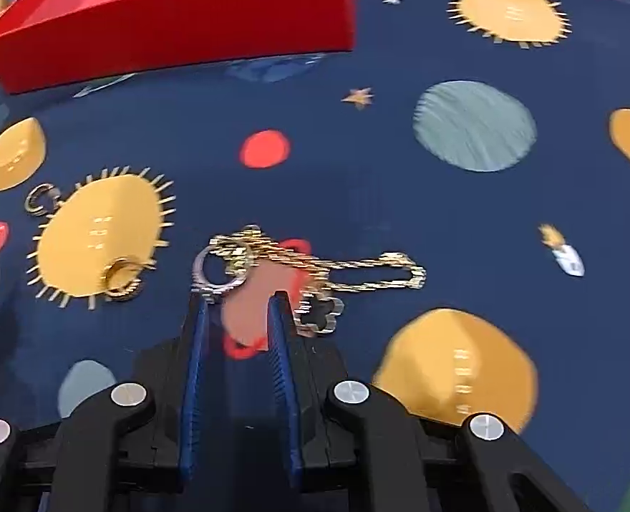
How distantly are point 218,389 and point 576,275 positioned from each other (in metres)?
0.121

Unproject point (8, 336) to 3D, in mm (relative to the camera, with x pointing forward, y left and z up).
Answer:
(148, 123, -37)

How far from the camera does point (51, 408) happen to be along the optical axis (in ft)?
0.432

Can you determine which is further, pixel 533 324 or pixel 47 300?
pixel 47 300

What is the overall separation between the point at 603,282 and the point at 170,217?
0.533 ft

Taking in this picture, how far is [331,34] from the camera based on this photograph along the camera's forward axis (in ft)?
0.628

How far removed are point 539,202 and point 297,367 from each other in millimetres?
109

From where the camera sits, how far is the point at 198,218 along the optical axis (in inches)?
6.52

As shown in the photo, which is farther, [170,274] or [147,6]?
[147,6]

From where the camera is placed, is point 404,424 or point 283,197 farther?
point 283,197

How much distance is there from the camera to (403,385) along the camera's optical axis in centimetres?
12.4

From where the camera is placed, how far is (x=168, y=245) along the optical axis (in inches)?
6.34

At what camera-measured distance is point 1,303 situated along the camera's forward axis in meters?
0.157

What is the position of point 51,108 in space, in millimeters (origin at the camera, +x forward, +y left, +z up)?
(217, 153, 85)

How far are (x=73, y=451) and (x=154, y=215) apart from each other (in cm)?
12.4

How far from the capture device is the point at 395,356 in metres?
0.129

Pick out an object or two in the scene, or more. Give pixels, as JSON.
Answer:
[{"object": "gold chain", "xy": [331, 267]}]

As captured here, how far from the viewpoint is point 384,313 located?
0.137 metres
